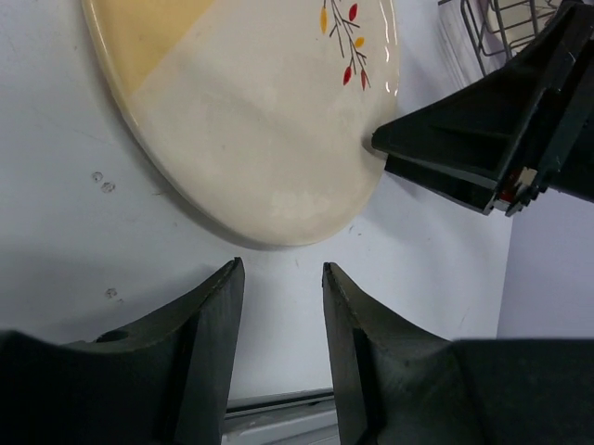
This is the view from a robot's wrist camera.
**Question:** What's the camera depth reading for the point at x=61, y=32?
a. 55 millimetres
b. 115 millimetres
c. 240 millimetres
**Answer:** b

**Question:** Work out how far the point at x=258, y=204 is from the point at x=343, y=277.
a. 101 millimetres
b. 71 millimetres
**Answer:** b

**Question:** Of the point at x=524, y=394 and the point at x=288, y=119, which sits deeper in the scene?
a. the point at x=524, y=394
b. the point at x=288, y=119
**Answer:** b

